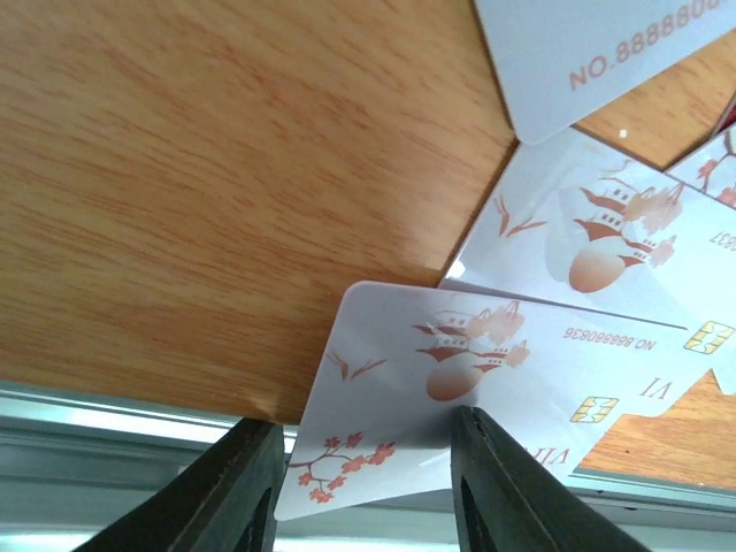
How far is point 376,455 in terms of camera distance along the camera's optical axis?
9.6 cm

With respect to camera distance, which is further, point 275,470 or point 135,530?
point 275,470

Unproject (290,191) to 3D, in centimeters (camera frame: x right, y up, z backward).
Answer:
(-1.0, 1.1, -6.2)

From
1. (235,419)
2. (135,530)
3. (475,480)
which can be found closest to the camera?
(135,530)

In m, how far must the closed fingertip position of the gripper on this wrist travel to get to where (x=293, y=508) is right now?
0.024

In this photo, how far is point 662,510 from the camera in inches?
7.11

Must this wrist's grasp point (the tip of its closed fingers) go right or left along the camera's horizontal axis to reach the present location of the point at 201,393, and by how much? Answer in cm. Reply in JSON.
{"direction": "left", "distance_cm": 2.9}

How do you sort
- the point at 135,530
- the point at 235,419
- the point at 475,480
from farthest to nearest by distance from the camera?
the point at 235,419 > the point at 475,480 > the point at 135,530

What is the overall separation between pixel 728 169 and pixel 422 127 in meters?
0.058

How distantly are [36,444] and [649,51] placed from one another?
0.131 meters

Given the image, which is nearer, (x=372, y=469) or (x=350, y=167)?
(x=350, y=167)

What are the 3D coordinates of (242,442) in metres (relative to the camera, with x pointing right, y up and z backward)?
(-0.021, -0.029, -0.077)

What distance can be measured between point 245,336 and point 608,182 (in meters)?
0.065

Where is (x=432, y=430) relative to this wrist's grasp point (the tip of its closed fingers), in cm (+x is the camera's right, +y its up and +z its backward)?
(1.4, 0.0, -0.1)

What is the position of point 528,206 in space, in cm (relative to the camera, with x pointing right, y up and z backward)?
(2.6, 1.1, -7.2)

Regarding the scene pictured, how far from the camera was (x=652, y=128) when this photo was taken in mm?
70

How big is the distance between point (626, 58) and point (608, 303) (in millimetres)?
46

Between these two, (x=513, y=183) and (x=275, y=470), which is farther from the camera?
(x=275, y=470)

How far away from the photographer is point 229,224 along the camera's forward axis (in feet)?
0.205

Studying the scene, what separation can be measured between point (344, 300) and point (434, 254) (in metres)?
0.016

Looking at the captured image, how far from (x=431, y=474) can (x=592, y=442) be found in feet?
0.153

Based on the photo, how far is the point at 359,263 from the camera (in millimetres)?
71

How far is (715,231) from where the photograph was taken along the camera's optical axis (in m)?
0.085

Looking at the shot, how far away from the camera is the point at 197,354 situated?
7.3 centimetres

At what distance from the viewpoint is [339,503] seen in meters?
0.102

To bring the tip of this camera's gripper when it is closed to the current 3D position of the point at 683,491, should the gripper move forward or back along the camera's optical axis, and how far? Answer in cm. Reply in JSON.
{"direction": "forward", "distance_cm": 8.0}

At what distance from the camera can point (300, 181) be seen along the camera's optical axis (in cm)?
6.1
